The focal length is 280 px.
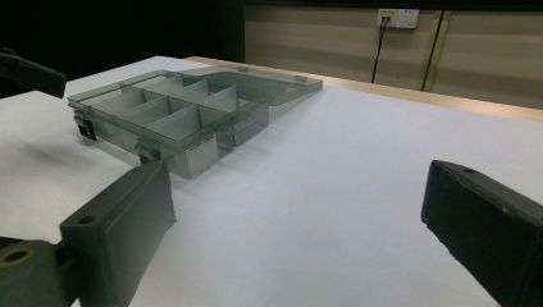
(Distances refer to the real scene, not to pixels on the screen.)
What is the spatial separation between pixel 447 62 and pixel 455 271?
1.384m

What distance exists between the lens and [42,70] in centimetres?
25.2

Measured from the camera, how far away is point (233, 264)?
17.3 cm

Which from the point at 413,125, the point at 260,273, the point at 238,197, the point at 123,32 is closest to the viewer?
the point at 260,273

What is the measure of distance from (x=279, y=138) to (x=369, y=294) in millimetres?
181

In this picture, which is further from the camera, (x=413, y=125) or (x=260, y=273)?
(x=413, y=125)

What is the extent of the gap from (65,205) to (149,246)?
0.651 ft

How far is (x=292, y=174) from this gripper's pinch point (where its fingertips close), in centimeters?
13.4

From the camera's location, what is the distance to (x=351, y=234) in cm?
18.7

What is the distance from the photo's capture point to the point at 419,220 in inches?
7.67

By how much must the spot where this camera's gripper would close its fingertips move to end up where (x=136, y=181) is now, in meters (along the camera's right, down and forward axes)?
(-0.047, 0.001, -0.034)

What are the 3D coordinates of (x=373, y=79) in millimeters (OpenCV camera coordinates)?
(535, -384, 1456)

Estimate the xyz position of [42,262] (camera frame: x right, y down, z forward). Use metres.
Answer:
(-0.042, 0.020, 0.051)

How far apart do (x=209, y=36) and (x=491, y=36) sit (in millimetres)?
1187

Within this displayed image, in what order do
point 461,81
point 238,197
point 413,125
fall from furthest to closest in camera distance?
point 461,81, point 413,125, point 238,197

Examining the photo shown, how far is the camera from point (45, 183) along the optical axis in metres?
0.251

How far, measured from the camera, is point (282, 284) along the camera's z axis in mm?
160

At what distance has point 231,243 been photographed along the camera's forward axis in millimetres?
186

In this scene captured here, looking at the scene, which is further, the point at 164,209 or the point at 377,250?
the point at 377,250

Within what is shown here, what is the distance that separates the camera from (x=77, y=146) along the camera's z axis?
0.305 m

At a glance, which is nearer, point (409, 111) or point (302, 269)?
point (302, 269)

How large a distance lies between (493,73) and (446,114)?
118.0 centimetres

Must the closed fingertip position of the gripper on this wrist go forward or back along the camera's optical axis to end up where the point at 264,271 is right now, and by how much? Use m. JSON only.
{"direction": "forward", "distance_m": 0.055}

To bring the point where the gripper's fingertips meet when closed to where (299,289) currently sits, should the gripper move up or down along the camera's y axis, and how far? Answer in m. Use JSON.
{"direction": "down", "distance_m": 0.071}

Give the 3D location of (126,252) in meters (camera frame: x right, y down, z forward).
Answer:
(-0.034, 0.024, 0.066)

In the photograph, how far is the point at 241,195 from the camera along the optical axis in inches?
8.91

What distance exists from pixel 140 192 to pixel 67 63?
92.9 centimetres
